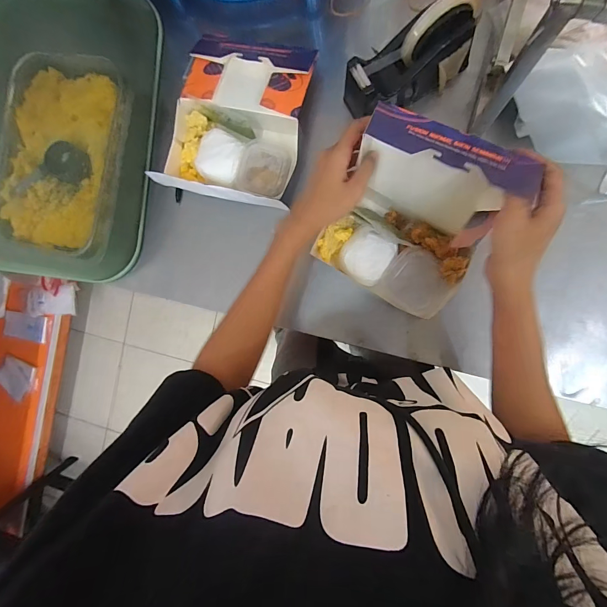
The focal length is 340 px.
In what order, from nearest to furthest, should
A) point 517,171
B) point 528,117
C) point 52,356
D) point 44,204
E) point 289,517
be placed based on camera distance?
point 289,517
point 517,171
point 528,117
point 44,204
point 52,356

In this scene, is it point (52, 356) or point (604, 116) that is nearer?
point (604, 116)

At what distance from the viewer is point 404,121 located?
332mm

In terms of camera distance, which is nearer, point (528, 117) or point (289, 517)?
point (289, 517)

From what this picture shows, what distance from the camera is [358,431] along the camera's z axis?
232mm

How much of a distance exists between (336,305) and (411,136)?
28.4 centimetres

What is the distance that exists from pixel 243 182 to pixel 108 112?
0.741ft

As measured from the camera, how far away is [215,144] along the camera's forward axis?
1.571ft

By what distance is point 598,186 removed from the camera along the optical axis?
435 millimetres

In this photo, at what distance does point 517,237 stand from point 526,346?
108 mm

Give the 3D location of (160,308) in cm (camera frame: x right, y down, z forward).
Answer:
(-59.9, 2.0, 141.0)

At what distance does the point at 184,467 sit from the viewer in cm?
23.3

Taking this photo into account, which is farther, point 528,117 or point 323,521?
point 528,117

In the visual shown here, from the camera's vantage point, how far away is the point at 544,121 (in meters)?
0.382

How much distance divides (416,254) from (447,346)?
0.143 m

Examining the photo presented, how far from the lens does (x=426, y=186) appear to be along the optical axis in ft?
1.336

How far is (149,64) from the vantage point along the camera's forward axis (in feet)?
1.667

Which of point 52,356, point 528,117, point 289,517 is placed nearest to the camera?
point 289,517

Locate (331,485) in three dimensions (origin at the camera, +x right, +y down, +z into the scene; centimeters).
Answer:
(1.7, 11.1, 20.6)

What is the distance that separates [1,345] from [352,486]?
5.360 feet

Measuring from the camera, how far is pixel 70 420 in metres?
1.433

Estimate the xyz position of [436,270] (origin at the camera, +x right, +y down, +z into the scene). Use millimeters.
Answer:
(174, -43, 439)

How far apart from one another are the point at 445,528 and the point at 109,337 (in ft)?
5.070
